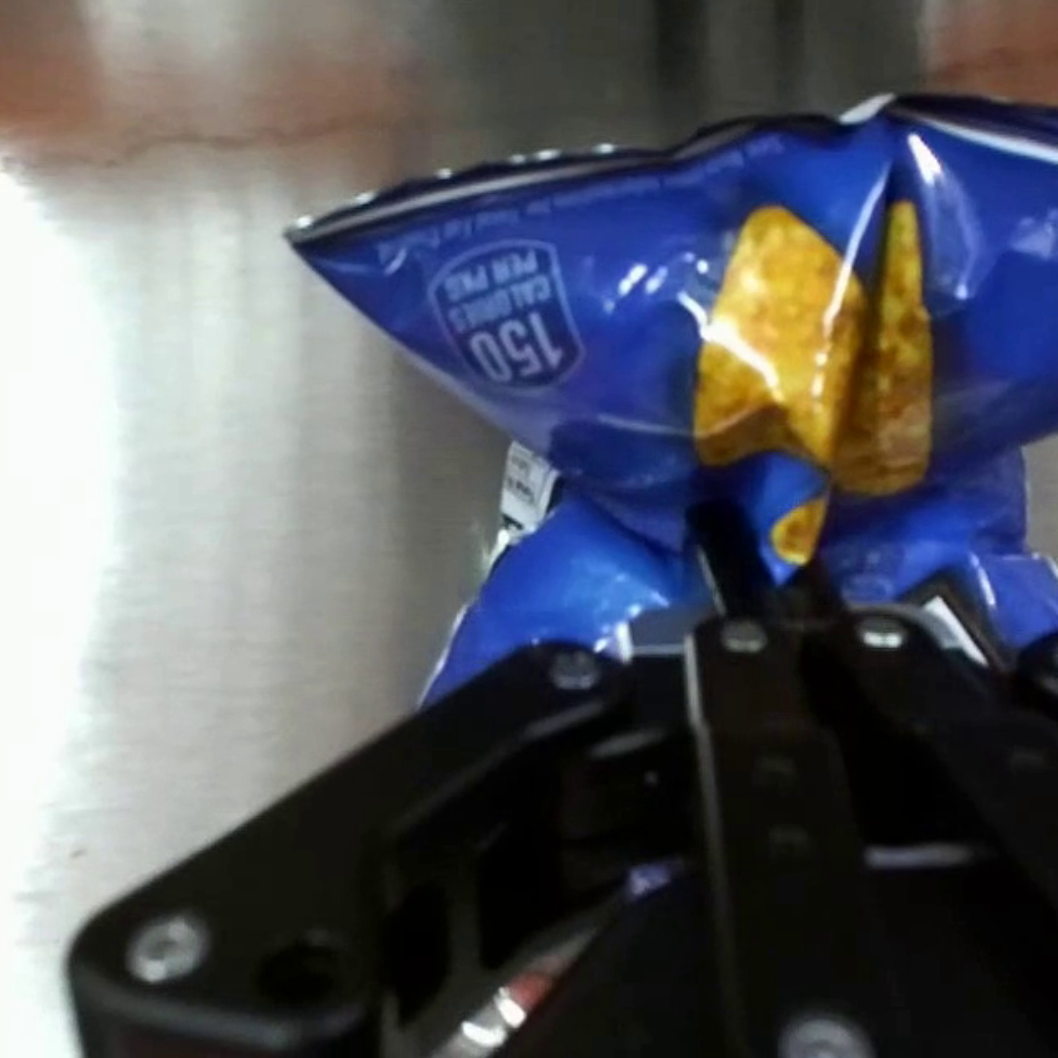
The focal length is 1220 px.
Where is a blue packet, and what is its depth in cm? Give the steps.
Pixel: (773, 313)
Edge pixels: (814, 117), (876, 496)
Apparent size = √((876 - 814)² + (496 - 117)²) = 384 px
Real size ≈ 4.7 cm
Depth = focal length · real size / apparent size = 1220 · 4.7 / 384 = 14.9 cm
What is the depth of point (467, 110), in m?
0.200
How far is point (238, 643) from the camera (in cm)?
20.7
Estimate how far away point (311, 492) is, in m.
0.205
